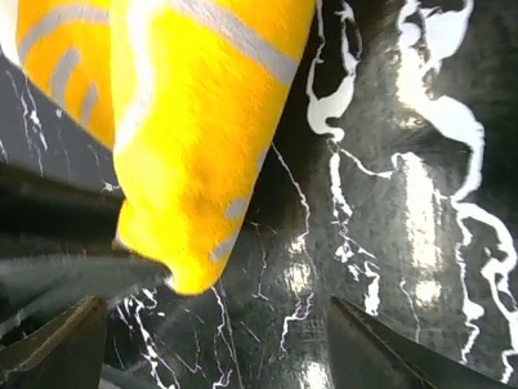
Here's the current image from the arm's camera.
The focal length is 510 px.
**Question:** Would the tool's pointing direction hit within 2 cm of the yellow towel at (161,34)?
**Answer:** no

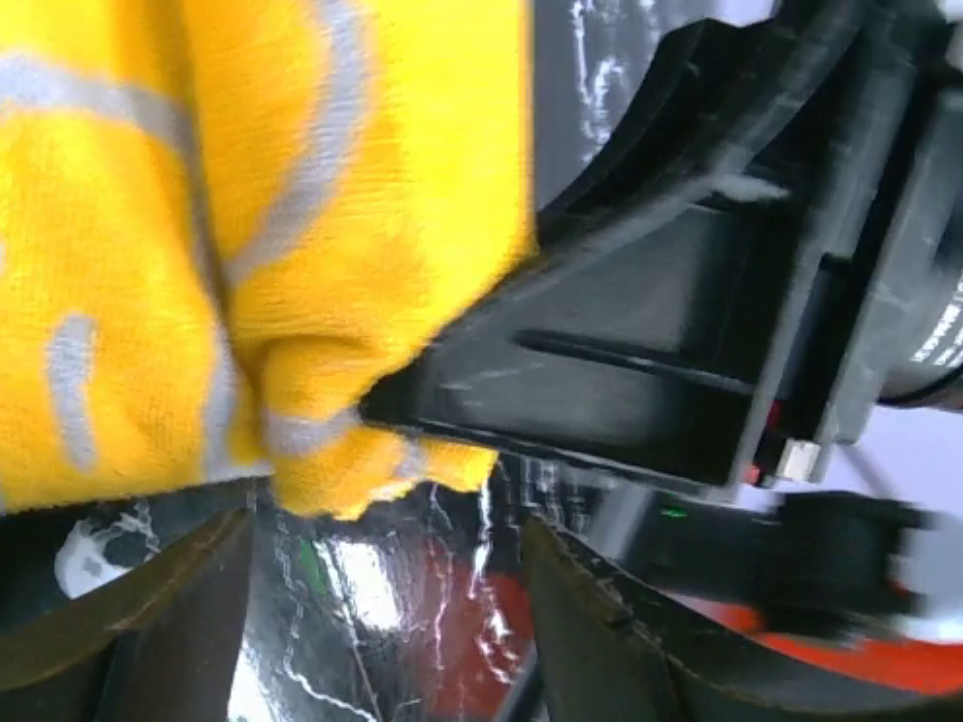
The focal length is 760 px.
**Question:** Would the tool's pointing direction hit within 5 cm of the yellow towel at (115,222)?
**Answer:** no

